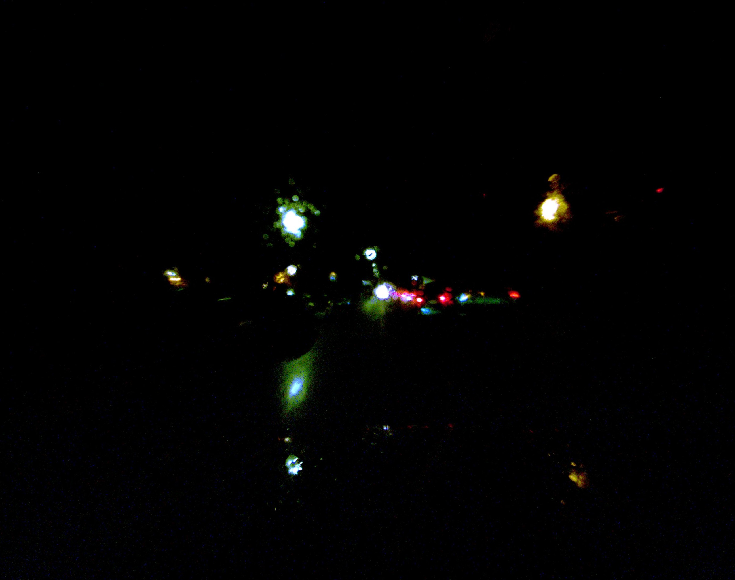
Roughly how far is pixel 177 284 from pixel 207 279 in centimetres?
686

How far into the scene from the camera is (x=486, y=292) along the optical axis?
2339 centimetres

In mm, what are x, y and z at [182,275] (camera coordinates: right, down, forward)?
(-42507, -3977, 58748)

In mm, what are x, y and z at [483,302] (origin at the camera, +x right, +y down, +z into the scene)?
(9818, 845, 22227)

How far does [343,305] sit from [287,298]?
49.4 feet

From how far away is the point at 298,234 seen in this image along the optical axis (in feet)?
194

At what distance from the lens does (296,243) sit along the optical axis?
186 ft

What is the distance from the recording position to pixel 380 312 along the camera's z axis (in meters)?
18.6

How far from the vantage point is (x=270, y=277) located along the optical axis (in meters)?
57.4

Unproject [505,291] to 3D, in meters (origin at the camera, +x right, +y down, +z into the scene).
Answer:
(11.61, -0.12, 21.90)

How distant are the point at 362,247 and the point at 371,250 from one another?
2127mm

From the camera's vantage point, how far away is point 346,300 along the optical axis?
80.0 ft

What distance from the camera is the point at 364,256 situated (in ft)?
180

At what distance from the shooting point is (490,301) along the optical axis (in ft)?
72.3

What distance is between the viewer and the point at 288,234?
58478 millimetres

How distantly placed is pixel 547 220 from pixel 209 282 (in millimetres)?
63979
